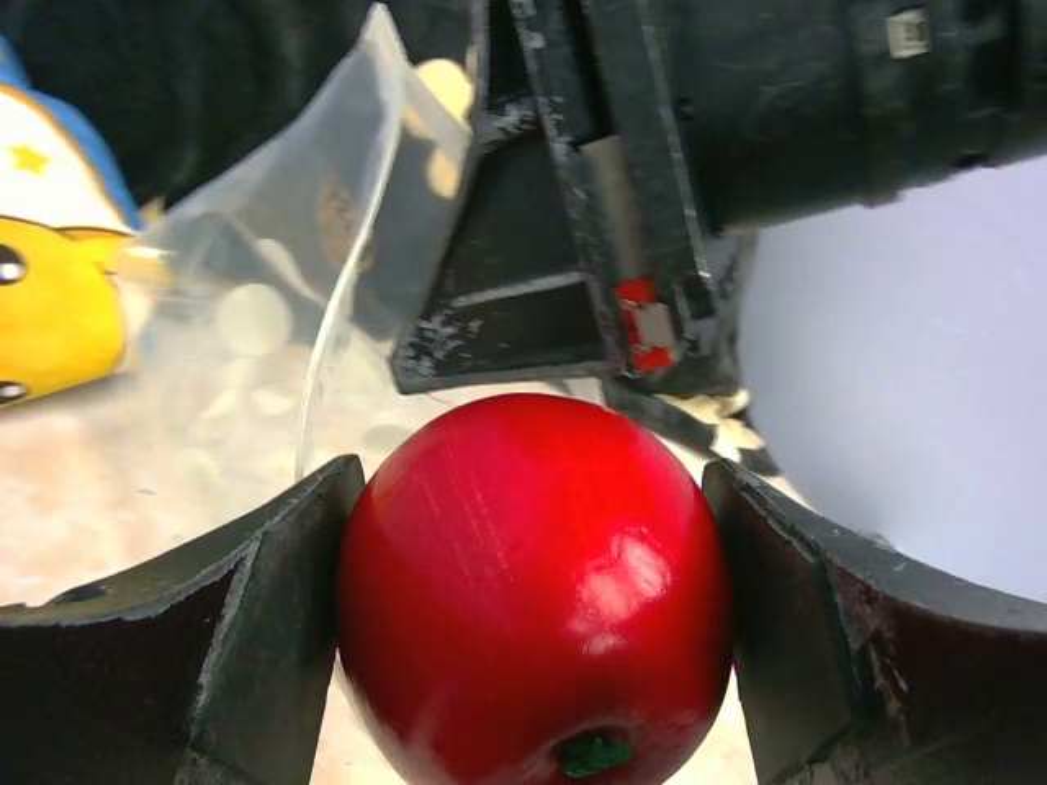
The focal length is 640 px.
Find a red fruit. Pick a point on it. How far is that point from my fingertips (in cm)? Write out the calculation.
Where the fingertips would meet: pixel (536, 476), depth ≈ 14.9 cm
Red fruit: pixel (535, 589), depth ≈ 9.1 cm
Ahead = object depth - fingertip depth = 9.1 - 14.9 = -5.8 cm
Right of the fingertips ≈ 0.0 cm
Down from the fingertips ≈ 0.9 cm
Straight-line distance = √(ahead² + right² + down²) = √((-5.8)² + 0.0² + 0.9²) = 5.9 cm
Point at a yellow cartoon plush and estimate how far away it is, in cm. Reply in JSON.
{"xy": [67, 205], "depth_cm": 30.3}
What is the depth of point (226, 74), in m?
0.353
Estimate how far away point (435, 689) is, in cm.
9.1
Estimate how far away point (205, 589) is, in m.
0.079
